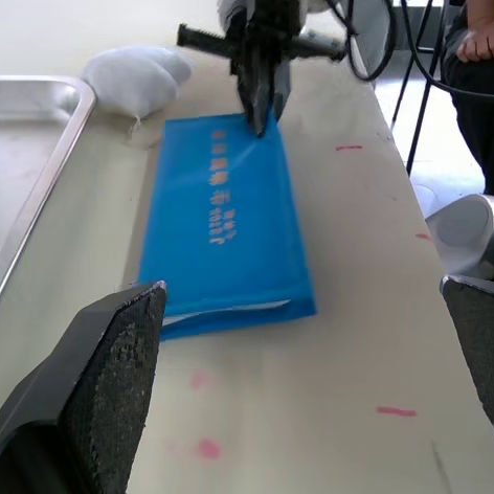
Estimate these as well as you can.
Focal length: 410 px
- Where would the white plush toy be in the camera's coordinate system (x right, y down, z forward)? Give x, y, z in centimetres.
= (-9.7, -12.8, 30.8)
